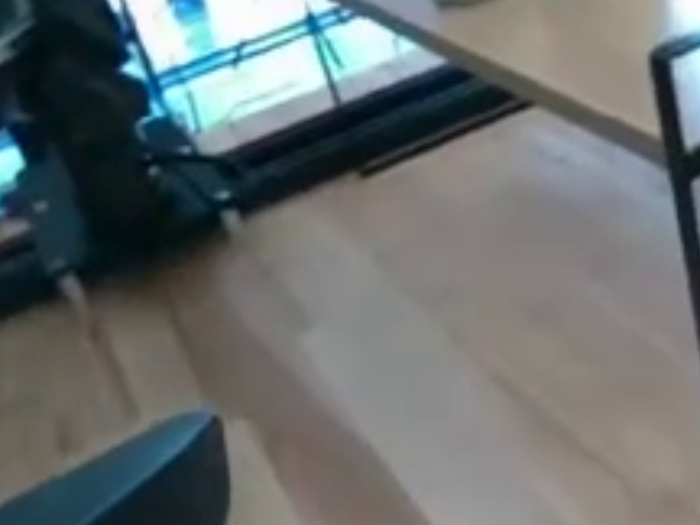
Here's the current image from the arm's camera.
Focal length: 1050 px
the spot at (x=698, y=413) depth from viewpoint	436 millimeters.
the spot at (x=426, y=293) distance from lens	590 millimeters.
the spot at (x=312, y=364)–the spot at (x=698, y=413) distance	212 millimeters.
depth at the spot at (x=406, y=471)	465 millimeters.
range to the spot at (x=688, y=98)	331 millimeters.
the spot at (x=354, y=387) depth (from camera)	534 millimeters.
